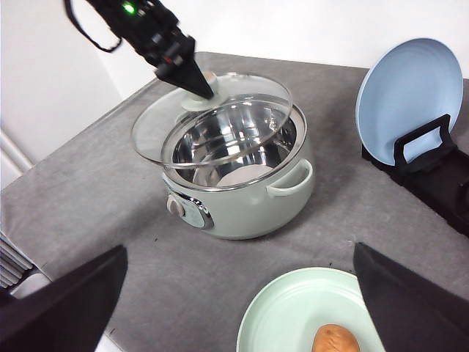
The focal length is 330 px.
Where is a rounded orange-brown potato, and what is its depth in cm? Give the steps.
Position in the image: (333, 337)
Edges: (314, 338), (355, 338)
Size in the image = 355 - 314 = 41 px
Real size ~ 4.4 cm
Distance = focal length * real size / size in the image = 330 * 4.4 / 41 = 35.4 cm
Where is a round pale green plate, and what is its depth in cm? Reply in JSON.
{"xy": [308, 298], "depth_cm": 44.1}
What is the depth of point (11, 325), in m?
0.072
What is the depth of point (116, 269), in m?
0.111
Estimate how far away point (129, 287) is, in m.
0.526
